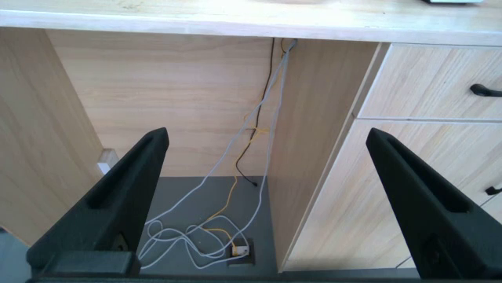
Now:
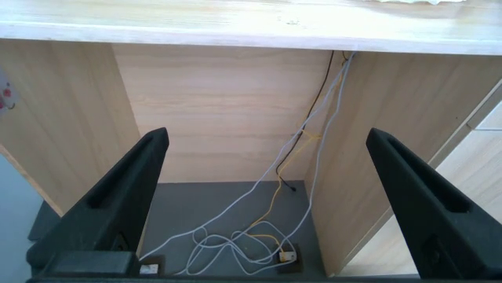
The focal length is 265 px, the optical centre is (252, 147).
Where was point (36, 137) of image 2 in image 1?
out of view
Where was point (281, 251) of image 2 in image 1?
[233, 245]
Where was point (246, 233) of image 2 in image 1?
[201, 227]
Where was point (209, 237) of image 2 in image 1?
[164, 230]
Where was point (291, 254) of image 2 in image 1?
[244, 248]
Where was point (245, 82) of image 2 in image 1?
[190, 76]
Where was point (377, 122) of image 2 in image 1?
[306, 115]
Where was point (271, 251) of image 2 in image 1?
[224, 245]
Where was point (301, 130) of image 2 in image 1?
[255, 125]
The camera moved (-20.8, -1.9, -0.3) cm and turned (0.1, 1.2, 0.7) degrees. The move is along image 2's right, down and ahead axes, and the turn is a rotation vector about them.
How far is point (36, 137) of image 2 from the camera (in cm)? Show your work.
Match in image 1: out of view, so can't triangulate
Estimated depth ≈ 49.1 cm
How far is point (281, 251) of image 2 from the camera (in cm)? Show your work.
Match in image 1: (233, 245)
Lens distortion: small
With the camera's turn undone = (233, 245) rotated by (-0.1, -1.2, -0.7) degrees = (229, 246)
Disparity in x = 229 − 281 = -52 px
Pixels from centre = 229 − 252 = -23 px
Depth = (focal length × move right − pixels from centre × move ahead) ÷ disparity = (265 × (-20.8) − (-23) × (-0.3)) ÷ (-52) = (-5512 − 6.9) ÷ (-52) = -5518.9 ÷ (-52) = 106.1 cm
